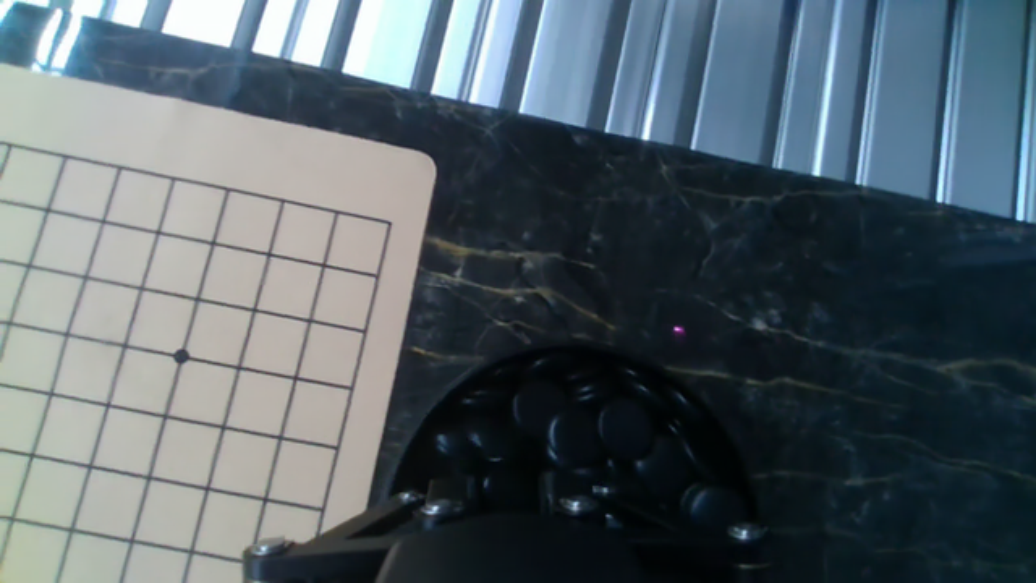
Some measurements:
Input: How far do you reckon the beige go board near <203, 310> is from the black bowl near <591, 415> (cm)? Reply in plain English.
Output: The distance is about 16.3 cm.
